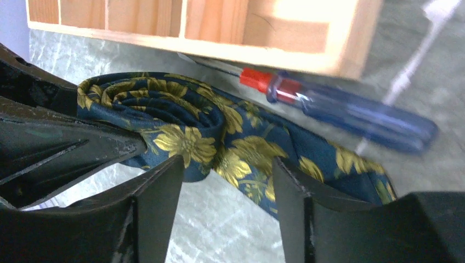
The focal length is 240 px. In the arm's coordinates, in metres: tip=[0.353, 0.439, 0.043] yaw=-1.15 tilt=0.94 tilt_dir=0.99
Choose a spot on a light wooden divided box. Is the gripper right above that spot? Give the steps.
Light wooden divided box: pixel (307, 35)
Spot straight below the gripper: (245, 154)
Error right in the picture: about 0.039 m
Error up in the picture: about 0.075 m
Picture right, in the arm's axes = (cos(yaw), sin(yaw)) = (cos(-1.15), sin(-1.15)) = (0.408, -0.913)
Picture up, in the arm's axes = (-sin(yaw), cos(yaw)) = (0.913, 0.408)
Move = error right * picture right + error up * picture up = 0.039 * (0.408, -0.913) + 0.075 * (0.913, 0.408) = (0.084, -0.005) m
Target = tip + move = (0.353, 0.439) + (0.084, -0.005) = (0.437, 0.434) m
Length of the move = sqrt(0.084^2 + (-0.005)^2) = 0.084 m
Lined up (within 0.02 m)? 0.084 >= 0.02, so no
